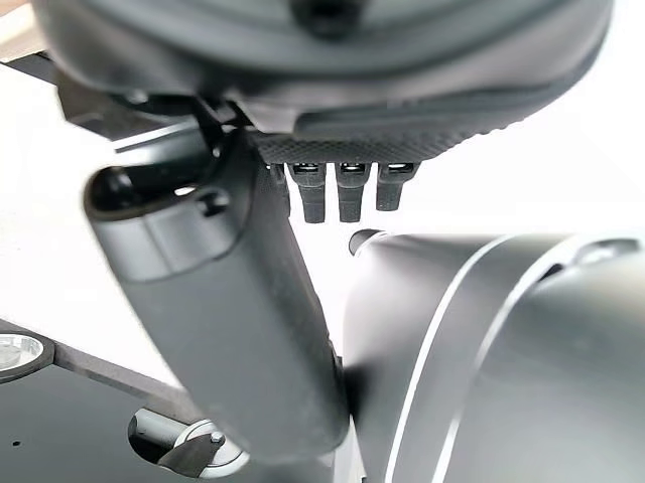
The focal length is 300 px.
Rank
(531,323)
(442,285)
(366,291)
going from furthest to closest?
(366,291), (442,285), (531,323)

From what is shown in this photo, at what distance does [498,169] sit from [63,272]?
87.1 centimetres

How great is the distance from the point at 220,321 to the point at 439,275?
5.7 centimetres

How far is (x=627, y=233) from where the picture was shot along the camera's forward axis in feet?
0.221

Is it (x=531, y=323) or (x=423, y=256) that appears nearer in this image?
(x=531, y=323)

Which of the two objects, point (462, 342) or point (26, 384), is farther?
point (26, 384)

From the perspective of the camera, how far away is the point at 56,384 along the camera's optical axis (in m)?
0.584

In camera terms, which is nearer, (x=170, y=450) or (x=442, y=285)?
(x=442, y=285)

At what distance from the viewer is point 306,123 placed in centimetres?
6.4

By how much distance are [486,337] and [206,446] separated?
622mm

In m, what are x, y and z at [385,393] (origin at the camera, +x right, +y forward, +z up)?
(0.017, 0.081, -0.038)

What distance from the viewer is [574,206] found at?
484 millimetres

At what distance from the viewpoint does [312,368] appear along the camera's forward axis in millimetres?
83

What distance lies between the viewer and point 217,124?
62 mm

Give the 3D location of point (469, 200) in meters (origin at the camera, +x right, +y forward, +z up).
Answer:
(0.250, 0.512, 0.083)

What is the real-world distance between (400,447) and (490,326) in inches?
1.55

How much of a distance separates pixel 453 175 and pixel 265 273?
520 mm

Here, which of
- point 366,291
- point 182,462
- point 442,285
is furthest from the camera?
point 182,462

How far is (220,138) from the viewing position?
0.063 m

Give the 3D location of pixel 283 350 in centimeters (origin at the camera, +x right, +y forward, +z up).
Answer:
(-0.9, 7.6, -2.5)

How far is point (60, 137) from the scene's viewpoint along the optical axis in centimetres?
61.1

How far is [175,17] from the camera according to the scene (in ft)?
0.141

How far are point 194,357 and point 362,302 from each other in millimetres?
57
